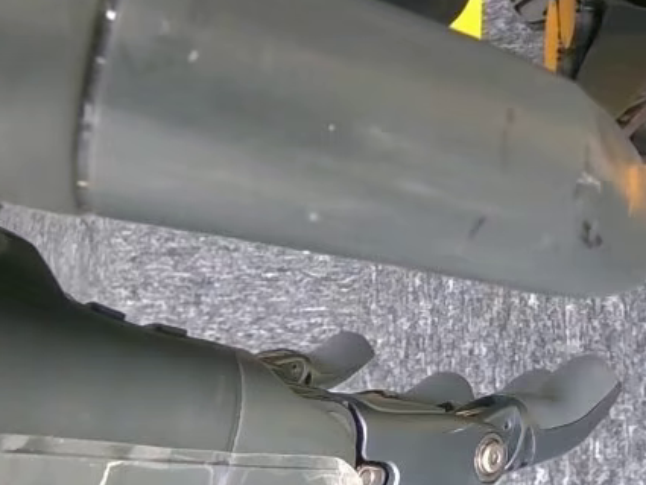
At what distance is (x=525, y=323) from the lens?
60.9 centimetres

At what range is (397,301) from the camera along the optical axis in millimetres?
699

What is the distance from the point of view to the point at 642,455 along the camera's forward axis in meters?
0.535

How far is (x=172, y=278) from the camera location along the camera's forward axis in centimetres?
93.3

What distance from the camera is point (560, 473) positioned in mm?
579

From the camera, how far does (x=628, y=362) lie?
548 millimetres

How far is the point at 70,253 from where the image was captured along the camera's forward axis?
43.09 inches
